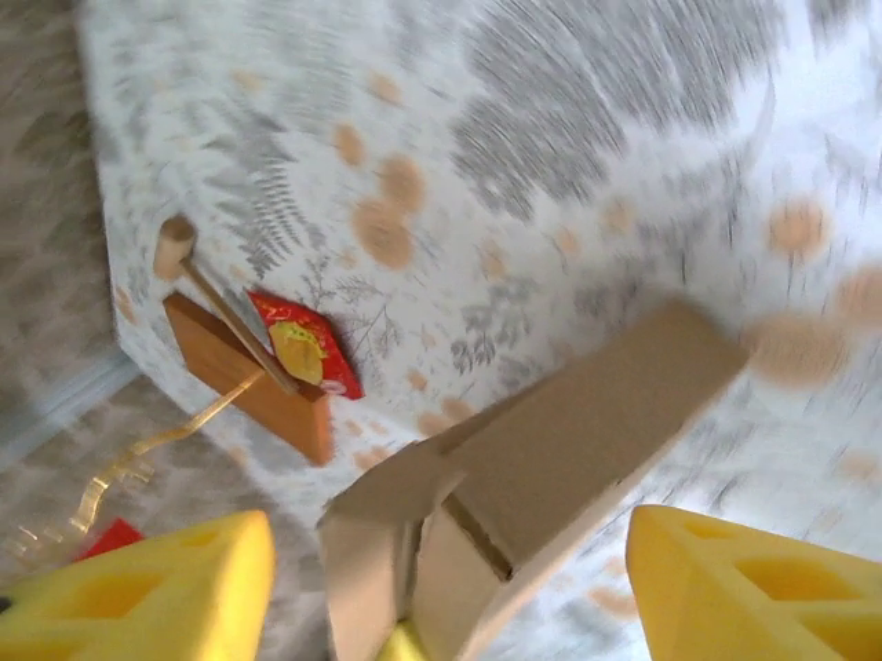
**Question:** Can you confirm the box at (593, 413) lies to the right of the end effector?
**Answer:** yes

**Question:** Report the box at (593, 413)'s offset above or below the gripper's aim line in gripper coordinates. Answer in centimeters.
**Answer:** 3.5 cm down.

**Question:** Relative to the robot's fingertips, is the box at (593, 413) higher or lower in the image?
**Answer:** Higher.

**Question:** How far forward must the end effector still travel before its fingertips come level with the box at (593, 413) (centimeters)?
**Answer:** Roughly 8.9 cm.

